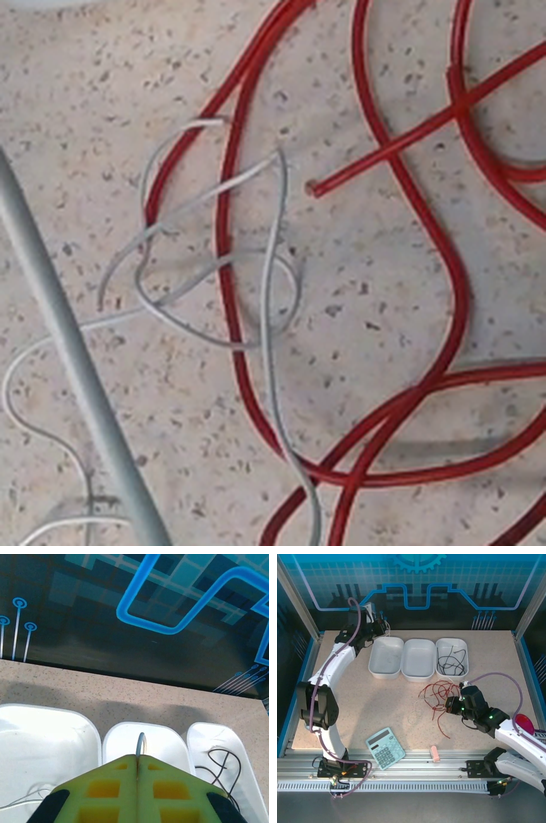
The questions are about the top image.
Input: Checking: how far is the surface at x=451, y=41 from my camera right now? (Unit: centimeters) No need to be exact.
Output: 24
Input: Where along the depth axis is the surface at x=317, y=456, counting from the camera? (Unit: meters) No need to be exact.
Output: 0.24
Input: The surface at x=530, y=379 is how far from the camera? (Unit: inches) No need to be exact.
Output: 9
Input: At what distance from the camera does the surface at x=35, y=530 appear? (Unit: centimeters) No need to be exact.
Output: 28
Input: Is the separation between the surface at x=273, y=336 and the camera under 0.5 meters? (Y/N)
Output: Y
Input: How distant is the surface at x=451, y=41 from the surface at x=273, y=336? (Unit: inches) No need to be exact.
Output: 3
